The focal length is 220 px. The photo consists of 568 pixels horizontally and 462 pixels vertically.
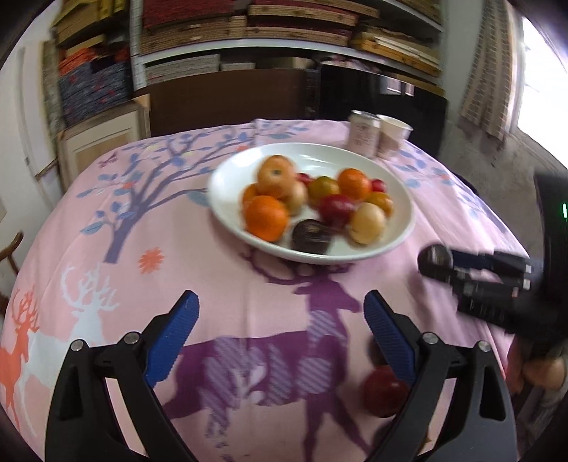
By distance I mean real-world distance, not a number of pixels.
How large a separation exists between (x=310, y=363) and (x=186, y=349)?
96mm

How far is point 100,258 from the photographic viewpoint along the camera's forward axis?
196 mm

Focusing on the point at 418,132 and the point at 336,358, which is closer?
the point at 336,358

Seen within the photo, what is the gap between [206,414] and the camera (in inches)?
4.20

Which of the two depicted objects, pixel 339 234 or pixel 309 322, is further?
pixel 339 234

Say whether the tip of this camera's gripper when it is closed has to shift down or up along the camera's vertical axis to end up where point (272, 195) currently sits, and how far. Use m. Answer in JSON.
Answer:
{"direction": "up", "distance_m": 0.072}

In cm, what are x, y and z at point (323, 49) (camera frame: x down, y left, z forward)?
(-98.3, -23.0, 83.7)

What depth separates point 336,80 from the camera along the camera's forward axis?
2.822 feet

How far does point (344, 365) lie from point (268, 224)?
0.435 feet

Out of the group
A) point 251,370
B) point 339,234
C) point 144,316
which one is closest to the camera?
point 251,370

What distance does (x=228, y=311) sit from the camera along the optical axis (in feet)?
0.559

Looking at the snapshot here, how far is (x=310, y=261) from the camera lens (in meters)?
0.180

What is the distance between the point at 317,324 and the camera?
0.165 meters

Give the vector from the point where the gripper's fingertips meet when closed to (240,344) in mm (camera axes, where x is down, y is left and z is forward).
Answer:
(49, 31, 20)

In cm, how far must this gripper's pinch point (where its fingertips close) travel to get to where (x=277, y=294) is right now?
5.6

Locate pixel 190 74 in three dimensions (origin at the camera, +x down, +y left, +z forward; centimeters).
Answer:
(-81.2, 46.1, 81.9)

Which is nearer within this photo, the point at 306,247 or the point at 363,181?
the point at 306,247

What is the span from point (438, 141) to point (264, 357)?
5.455 ft

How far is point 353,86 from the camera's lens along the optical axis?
0.885 metres

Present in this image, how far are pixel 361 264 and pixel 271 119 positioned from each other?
1037 mm

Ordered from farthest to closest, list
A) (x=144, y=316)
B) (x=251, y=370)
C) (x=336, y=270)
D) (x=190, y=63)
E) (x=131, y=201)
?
(x=190, y=63) → (x=131, y=201) → (x=336, y=270) → (x=144, y=316) → (x=251, y=370)

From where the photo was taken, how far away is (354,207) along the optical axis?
21.4cm

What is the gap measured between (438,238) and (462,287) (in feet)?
0.499

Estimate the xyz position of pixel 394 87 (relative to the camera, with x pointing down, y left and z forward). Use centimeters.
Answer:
(-81.8, -63.5, 89.2)

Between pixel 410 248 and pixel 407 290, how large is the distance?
0.209 ft

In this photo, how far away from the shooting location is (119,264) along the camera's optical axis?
0.634 feet

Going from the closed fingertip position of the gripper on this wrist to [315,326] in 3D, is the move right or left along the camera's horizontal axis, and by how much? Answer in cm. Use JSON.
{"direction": "right", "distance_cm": 2.8}
